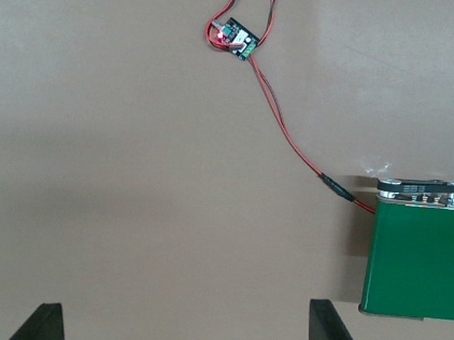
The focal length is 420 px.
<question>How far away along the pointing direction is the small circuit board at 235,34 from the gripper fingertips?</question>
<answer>398 millimeters or so.</answer>
